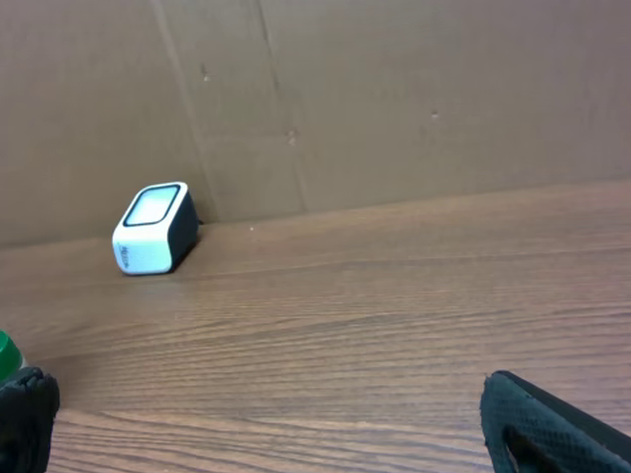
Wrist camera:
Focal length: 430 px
1. Say the depth of the surface at (x=89, y=31). No need to be exact.
It's about 23 inches away.
2. Estimate depth: the surface at (x=137, y=150). No need to be exact.
Estimated at 26 inches.
3. How far is the surface at (x=627, y=166) from me, looking through this camera? No need to be exact.
22 inches, roughly.
4. Could you estimate how far the surface at (x=444, y=62) is from the camera? No need to be exact.
Approximately 21 inches.
